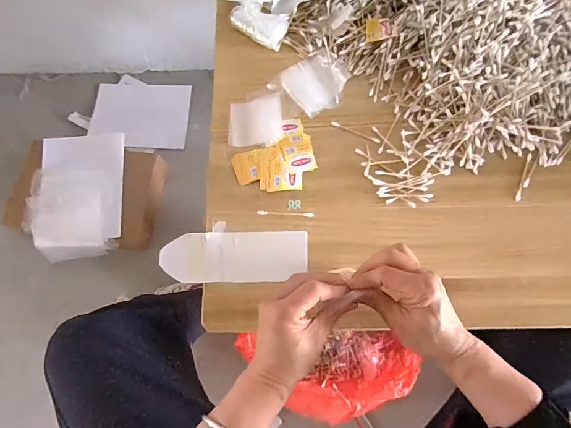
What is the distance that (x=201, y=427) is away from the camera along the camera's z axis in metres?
0.318

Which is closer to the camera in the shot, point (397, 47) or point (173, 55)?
point (397, 47)

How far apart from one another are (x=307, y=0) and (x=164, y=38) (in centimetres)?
88.0

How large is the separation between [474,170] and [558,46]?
21.9cm

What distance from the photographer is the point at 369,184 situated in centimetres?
48.1

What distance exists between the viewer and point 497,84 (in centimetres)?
48.7

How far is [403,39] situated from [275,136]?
0.239 m

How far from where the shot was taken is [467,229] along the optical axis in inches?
18.40

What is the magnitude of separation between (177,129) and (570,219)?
3.701 feet

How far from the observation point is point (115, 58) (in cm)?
128.1

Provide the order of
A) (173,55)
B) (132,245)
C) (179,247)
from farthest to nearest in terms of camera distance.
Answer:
(173,55)
(132,245)
(179,247)

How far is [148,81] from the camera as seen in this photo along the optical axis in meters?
1.270

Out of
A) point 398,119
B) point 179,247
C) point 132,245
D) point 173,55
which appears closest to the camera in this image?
point 179,247

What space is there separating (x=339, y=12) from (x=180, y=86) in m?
0.862

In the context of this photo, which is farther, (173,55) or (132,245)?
(173,55)

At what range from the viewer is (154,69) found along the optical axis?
1.289 meters

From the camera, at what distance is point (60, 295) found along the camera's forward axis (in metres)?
1.019

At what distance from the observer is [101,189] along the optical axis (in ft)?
3.461

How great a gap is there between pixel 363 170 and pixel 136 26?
1.109 metres

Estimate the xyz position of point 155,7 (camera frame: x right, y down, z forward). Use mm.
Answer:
(-435, -691, 1169)

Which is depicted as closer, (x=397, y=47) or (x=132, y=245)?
(x=397, y=47)

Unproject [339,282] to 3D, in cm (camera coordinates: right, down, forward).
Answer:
(5.7, 7.2, 37.0)

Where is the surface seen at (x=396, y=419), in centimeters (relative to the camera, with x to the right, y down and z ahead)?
(27.9, 51.6, 88.0)
